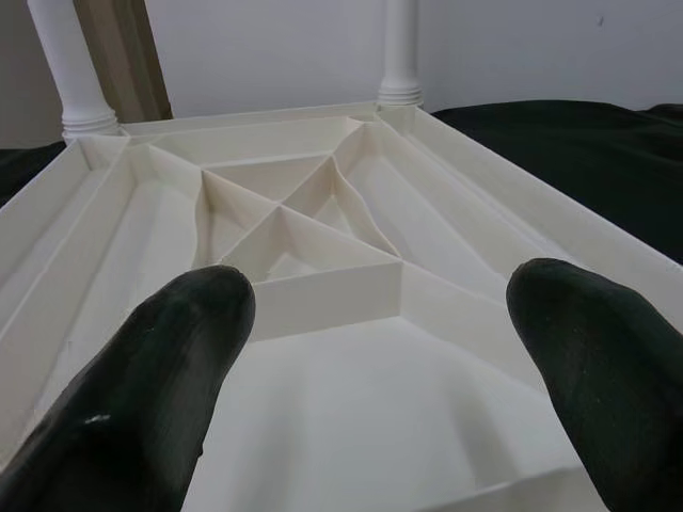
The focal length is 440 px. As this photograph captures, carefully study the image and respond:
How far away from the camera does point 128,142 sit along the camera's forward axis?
15.18 inches

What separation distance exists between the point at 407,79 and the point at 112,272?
34.9cm

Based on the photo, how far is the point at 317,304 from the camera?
19.7 centimetres

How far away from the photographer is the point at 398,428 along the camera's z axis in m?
0.153

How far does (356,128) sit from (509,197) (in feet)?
0.550

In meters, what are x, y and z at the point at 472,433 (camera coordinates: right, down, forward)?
(0.044, 0.062, 0.150)

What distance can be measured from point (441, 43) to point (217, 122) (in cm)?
26.1

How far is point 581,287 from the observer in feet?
0.256

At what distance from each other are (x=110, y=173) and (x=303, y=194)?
15.8cm

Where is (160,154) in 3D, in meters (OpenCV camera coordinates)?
(-0.155, -0.084, 0.358)

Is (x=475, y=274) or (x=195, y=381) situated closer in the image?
(x=195, y=381)

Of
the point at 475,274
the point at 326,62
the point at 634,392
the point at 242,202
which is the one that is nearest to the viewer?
the point at 634,392

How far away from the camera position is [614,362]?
0.220 feet

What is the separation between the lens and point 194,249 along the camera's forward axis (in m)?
0.239

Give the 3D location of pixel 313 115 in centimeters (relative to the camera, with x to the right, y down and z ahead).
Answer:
(-3.5, -14.5, 45.0)

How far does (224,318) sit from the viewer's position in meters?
0.084

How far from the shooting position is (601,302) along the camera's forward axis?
7.2 centimetres

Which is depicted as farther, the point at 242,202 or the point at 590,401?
the point at 242,202

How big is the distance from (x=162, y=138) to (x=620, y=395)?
0.417 m

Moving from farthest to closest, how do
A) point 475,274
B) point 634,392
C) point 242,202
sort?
point 242,202
point 475,274
point 634,392

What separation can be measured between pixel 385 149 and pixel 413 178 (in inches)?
2.58

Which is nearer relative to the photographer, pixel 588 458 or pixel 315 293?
pixel 588 458

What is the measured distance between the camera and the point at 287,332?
0.196 m
